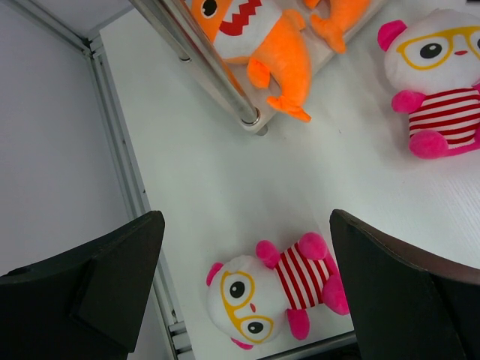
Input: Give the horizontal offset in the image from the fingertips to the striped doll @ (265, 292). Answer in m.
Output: 0.027 m to the right, roughly.
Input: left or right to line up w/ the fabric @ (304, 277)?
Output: Right, no doubt.
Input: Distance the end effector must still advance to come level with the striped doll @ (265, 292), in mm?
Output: About 50 mm along the axis.
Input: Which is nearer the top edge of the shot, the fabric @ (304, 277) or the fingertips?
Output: The fingertips are nearer the top of the shot than the fabric @ (304, 277).
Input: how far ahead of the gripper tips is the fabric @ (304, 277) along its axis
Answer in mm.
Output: That'd be 67 mm.
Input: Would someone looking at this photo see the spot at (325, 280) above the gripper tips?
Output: No.
